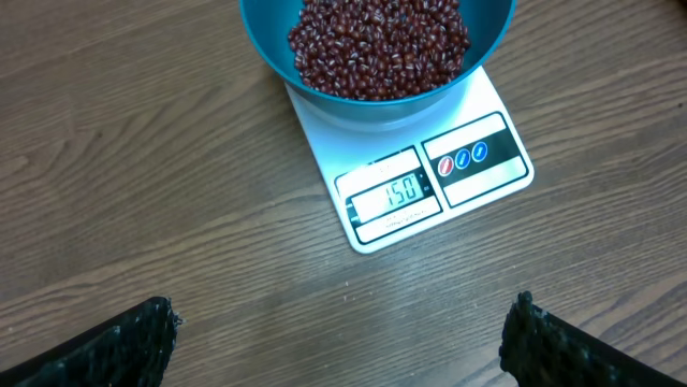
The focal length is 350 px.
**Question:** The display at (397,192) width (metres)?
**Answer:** 0.021 metres, roughly.

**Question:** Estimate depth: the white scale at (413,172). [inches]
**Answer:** 10.5 inches, roughly.

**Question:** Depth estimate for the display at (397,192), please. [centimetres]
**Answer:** The display at (397,192) sits about 26.6 centimetres away.

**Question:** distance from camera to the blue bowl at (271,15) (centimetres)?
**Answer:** I'd say 24.3 centimetres.

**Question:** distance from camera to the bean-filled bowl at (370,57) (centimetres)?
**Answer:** It's about 24.6 centimetres away.

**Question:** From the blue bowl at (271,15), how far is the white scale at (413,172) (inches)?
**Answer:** ~6.0 inches

